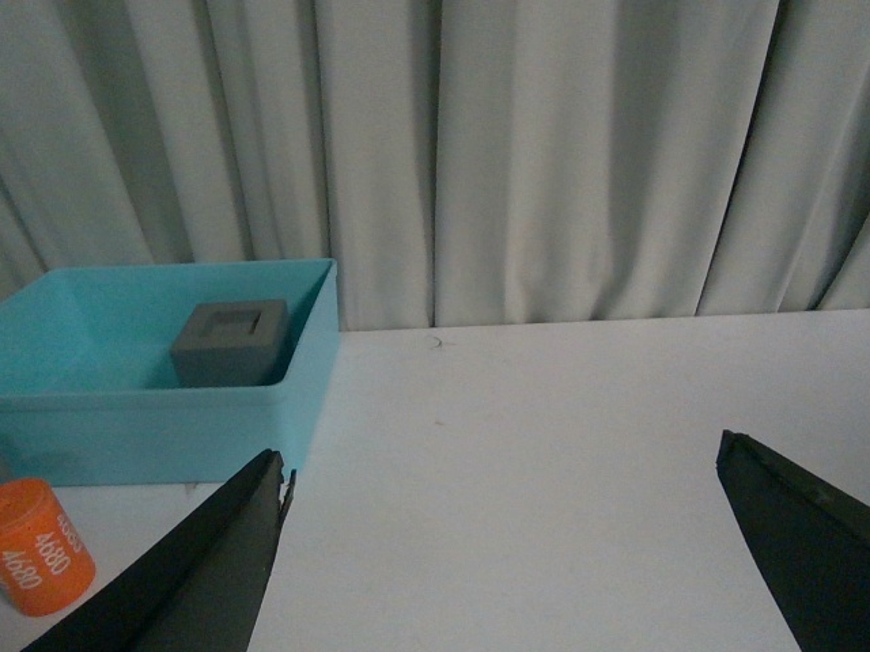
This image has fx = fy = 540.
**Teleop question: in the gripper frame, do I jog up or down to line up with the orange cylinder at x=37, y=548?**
down

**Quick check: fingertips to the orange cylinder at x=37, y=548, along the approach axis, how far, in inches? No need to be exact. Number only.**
6

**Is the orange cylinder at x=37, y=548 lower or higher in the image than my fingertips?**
lower

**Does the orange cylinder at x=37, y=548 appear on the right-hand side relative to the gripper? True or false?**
false

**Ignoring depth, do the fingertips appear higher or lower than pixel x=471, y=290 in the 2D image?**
lower

